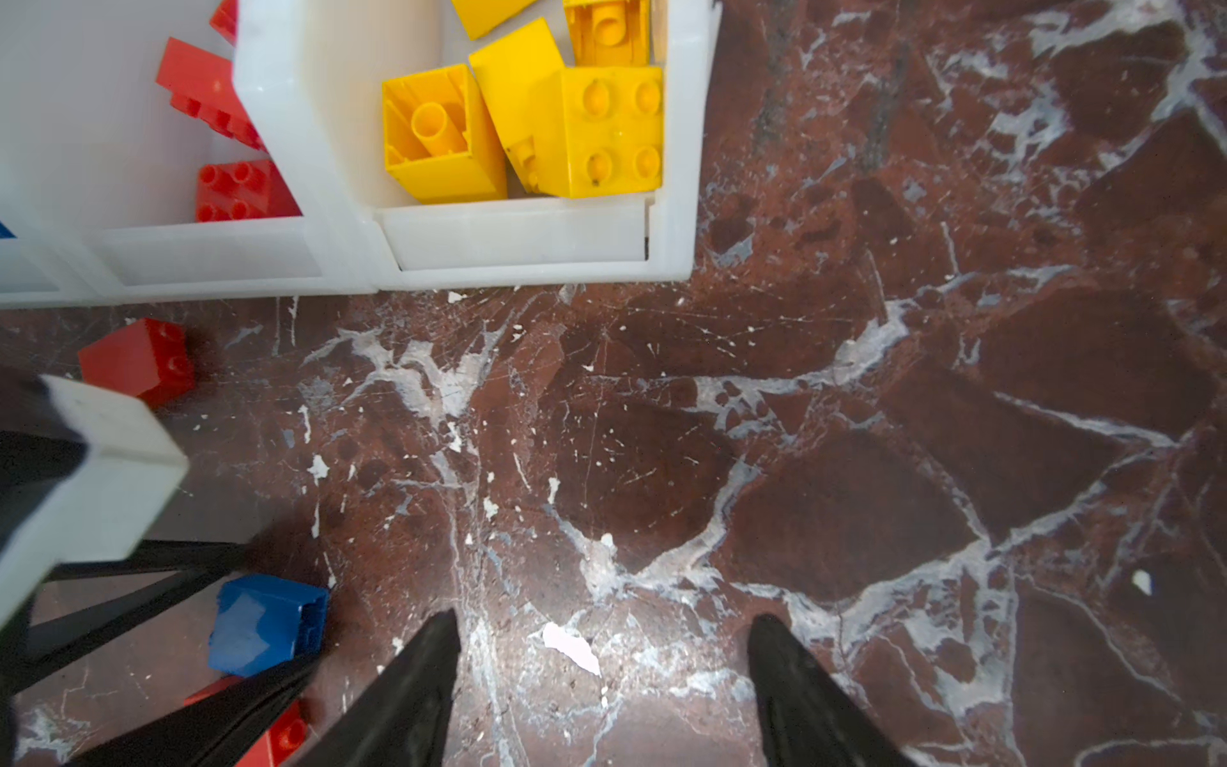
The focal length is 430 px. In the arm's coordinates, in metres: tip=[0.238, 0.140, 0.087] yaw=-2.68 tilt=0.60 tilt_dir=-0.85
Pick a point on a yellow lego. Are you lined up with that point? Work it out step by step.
Yellow lego: at (598, 107)
Spot straight below the gripper: (628, 541)
Error right in the image ≈ 0.000 m
Error up in the image ≈ 0.127 m
Image right, in the arm's axes = (cos(yaw), sin(yaw)) = (cos(-2.68), sin(-2.68)) = (-0.895, -0.445)
Image up, in the arm's axes = (-sin(yaw), cos(yaw)) = (0.445, -0.895)
Move = error right × image right + error up × image up = 0.000 × (-0.895, -0.445) + 0.127 × (0.445, -0.895) = (0.057, -0.114) m
Goal = tip + move = (0.238, 0.140) + (0.057, -0.114) = (0.295, 0.026) m
Distance to move = √(0.057² + (-0.114)²) = 0.127 m
Lined up (within 0.02 m)? 0.127 ≥ 0.02, so no
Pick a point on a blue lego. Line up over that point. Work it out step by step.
Blue lego: at (270, 611)
Spot straight below the gripper: (628, 541)
Error right in the image ≈ -0.144 m
Error up in the image ≈ -0.025 m
Image right, in the arm's axes = (cos(yaw), sin(yaw)) = (cos(-2.68), sin(-2.68)) = (-0.895, -0.445)
Image up, in the arm's axes = (-sin(yaw), cos(yaw)) = (0.445, -0.895)
Move = error right × image right + error up × image up = -0.144 × (-0.895, -0.445) + (-0.025) × (0.445, -0.895) = (0.118, 0.086) m
Goal = tip + move = (0.238, 0.140) + (0.118, 0.086) = (0.356, 0.226) m
Distance to move = √(0.118² + 0.086²) = 0.146 m
Lined up already (within 0.02 m)? 0.146 ≥ 0.02, so no
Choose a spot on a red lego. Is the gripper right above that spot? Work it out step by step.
Red lego: at (138, 363)
Spot straight below the gripper: (628, 541)
Error right in the image ≈ -0.219 m
Error up in the image ≈ 0.072 m
Image right, in the arm's axes = (cos(yaw), sin(yaw)) = (cos(-2.68), sin(-2.68)) = (-0.895, -0.445)
Image up, in the arm's axes = (-sin(yaw), cos(yaw)) = (0.445, -0.895)
Move = error right × image right + error up × image up = -0.219 × (-0.895, -0.445) + 0.072 × (0.445, -0.895) = (0.228, 0.033) m
Goal = tip + move = (0.238, 0.140) + (0.228, 0.033) = (0.466, 0.173) m
Distance to move = √(0.228² + 0.033²) = 0.230 m
Lined up (within 0.02 m)? 0.230 ≥ 0.02, so no
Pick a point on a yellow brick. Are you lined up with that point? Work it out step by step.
Yellow brick: at (611, 38)
Spot straight below the gripper: (628, 541)
Error right in the image ≈ -0.002 m
Error up in the image ≈ 0.187 m
Image right, in the arm's axes = (cos(yaw), sin(yaw)) = (cos(-2.68), sin(-2.68)) = (-0.895, -0.445)
Image up, in the arm's axes = (-sin(yaw), cos(yaw)) = (0.445, -0.895)
Move = error right × image right + error up × image up = -0.002 × (-0.895, -0.445) + 0.187 × (0.445, -0.895) = (0.085, -0.166) m
Goal = tip + move = (0.238, 0.140) + (0.085, -0.166) = (0.323, -0.026) m
Distance to move = √(0.085² + (-0.166)²) = 0.186 m
Lined up (within 0.02 m)? 0.186 ≥ 0.02, so no
